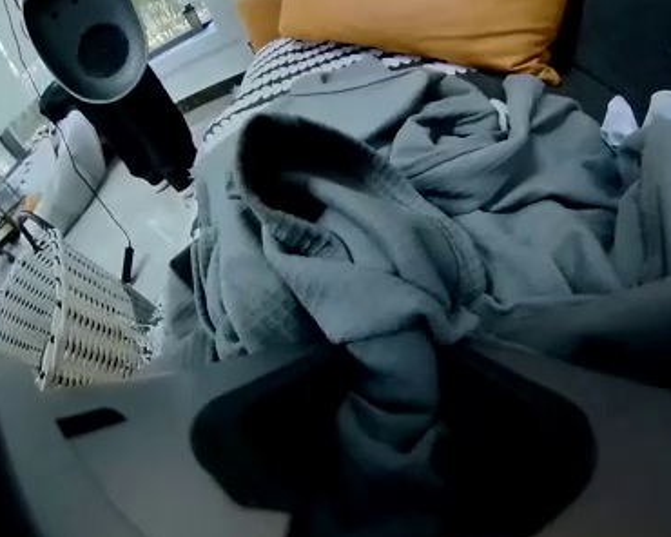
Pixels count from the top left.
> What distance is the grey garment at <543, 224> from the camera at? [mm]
118
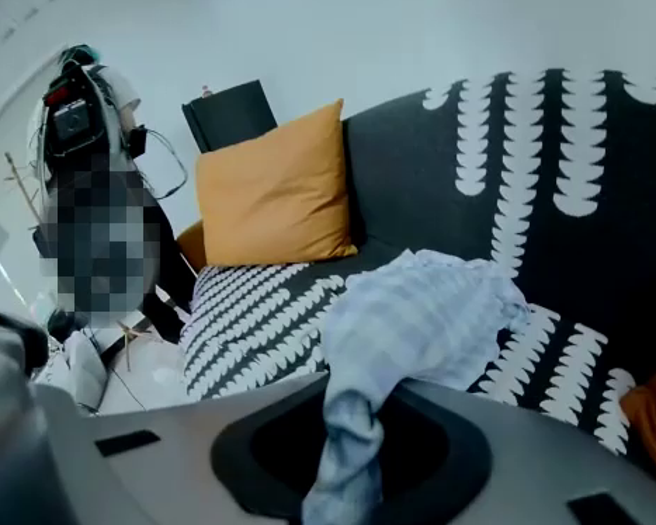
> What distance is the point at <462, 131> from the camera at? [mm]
227
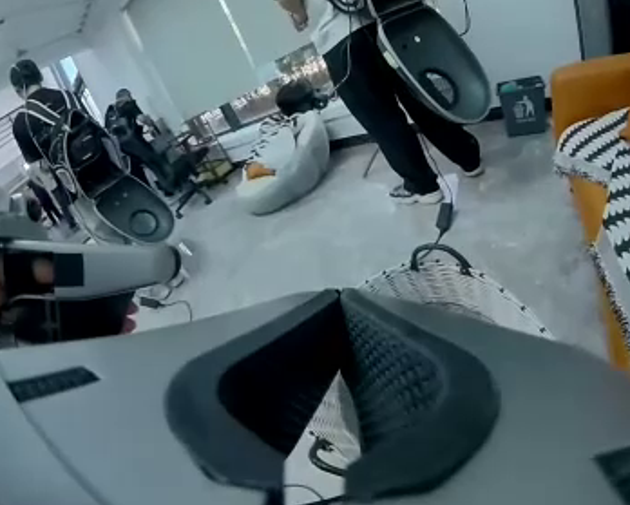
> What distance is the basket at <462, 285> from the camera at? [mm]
505
